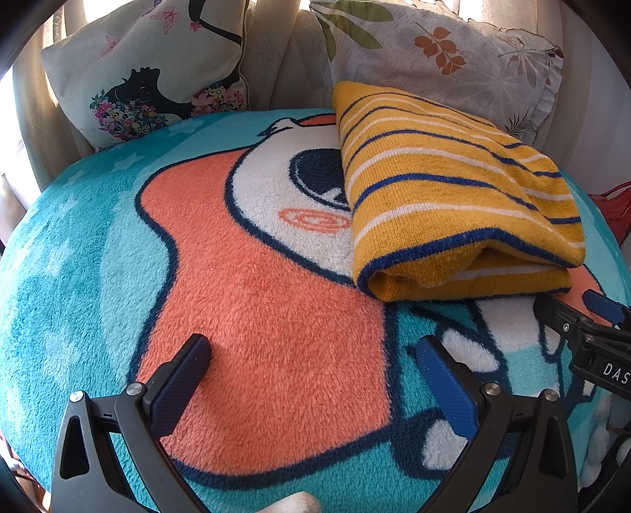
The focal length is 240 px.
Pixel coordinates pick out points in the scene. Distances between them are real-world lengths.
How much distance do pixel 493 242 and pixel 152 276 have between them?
0.188 metres

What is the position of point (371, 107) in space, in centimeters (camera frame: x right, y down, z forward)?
(4.4, -12.1, 15.4)

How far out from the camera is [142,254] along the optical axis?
0.140 metres

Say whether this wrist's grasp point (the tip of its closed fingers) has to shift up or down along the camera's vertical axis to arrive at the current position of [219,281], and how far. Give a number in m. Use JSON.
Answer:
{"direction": "up", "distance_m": 0.025}

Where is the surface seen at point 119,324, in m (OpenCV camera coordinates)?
(-0.117, 0.036, 0.108)

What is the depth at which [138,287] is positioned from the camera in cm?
12.5

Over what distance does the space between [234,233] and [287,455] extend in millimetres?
129

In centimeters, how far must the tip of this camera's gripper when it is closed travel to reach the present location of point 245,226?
7.8

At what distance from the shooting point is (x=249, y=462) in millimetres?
73

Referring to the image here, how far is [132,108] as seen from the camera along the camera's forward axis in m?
0.223

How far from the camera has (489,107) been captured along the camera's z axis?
10.26 inches

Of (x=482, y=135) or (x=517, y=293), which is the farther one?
(x=482, y=135)

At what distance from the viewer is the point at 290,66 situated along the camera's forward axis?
0.295 meters

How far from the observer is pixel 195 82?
23.2 centimetres

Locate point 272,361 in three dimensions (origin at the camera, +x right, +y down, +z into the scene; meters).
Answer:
(-0.018, 0.044, 0.102)

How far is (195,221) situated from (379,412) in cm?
16.5

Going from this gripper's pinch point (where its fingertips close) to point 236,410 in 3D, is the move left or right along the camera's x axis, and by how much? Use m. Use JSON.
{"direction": "left", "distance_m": 0.033}

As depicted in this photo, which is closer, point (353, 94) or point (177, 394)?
point (177, 394)

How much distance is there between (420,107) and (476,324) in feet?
0.568

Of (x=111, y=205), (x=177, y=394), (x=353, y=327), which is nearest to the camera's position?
(x=177, y=394)

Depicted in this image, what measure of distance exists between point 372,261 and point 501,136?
0.202m

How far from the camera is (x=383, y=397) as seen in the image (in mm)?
93

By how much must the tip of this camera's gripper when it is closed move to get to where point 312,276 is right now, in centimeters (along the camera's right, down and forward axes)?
(0.0, -2.8, 0.1)

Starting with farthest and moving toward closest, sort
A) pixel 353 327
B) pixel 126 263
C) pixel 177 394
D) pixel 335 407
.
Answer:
pixel 126 263
pixel 353 327
pixel 335 407
pixel 177 394

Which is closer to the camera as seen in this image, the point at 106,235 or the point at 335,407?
the point at 335,407

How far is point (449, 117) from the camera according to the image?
15.7 cm

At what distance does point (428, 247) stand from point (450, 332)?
2.20 inches
